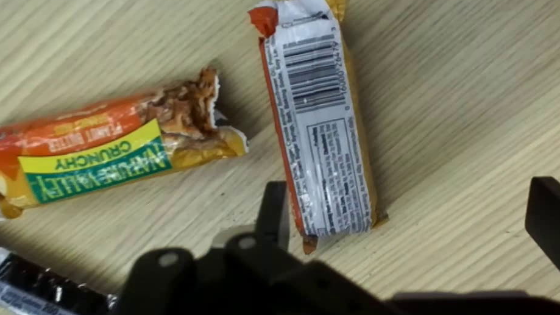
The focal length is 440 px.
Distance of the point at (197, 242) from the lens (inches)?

9.7

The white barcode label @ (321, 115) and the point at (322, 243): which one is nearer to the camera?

white barcode label @ (321, 115)

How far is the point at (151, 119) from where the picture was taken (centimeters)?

20.9

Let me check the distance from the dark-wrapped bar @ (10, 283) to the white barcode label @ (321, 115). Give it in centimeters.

17.3

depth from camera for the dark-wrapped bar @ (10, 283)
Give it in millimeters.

234

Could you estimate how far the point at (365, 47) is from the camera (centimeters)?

21.9

